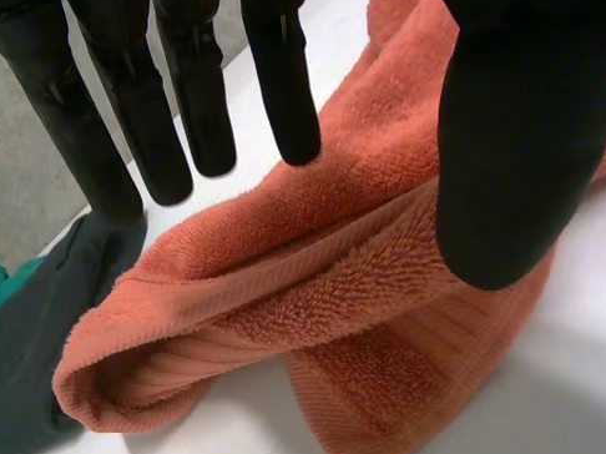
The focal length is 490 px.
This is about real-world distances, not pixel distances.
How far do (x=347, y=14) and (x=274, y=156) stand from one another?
0.716 ft

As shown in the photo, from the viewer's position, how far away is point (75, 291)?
29.3 cm

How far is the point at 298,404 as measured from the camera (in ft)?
0.564

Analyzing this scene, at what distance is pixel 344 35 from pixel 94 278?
0.961ft

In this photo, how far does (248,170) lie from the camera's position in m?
0.350

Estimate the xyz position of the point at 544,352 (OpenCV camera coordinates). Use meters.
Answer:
(0.067, 0.035, 0.138)

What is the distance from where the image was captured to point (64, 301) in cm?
28.4

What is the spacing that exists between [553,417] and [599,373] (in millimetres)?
16

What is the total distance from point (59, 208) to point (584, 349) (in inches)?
24.26

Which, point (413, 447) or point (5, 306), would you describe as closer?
point (413, 447)

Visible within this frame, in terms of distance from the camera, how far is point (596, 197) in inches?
6.50

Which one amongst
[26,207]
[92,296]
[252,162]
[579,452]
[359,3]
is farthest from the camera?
[26,207]

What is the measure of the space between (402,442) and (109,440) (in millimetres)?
154

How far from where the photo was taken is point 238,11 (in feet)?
2.255

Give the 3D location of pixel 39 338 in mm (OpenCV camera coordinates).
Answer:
(-148, 63, 262)

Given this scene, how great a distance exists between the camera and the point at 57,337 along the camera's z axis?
0.261 metres

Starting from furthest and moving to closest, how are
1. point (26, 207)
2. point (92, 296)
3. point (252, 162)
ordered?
point (26, 207) → point (252, 162) → point (92, 296)

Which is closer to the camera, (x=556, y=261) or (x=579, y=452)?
(x=579, y=452)

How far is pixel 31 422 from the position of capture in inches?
9.01

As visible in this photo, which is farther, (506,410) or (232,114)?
(232,114)

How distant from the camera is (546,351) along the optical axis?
0.137 m

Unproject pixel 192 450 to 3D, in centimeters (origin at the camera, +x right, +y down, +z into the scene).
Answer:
(-4.4, 8.9, 18.7)
